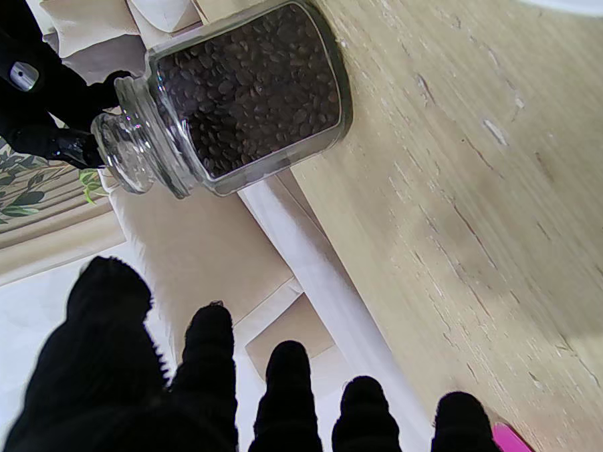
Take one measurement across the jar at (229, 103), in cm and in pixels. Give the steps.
True span ≈ 17.1 cm
Opposite edges: (102, 155), (341, 59)
Apparent span = √((341 - 102)² + (155 - 59)²) = 258 px
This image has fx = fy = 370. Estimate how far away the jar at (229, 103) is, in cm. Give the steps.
Distance from the camera = focal length × true span / apparent span = 370 × 17.1 / 258 = 24.5 cm
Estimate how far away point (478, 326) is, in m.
0.264
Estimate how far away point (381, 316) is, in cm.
50.1
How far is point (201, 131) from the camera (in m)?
0.237
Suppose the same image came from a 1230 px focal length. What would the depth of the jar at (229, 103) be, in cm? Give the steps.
Distance from the camera = focal length × true span / apparent span = 1230 × 17.1 / 258 = 81.5 cm
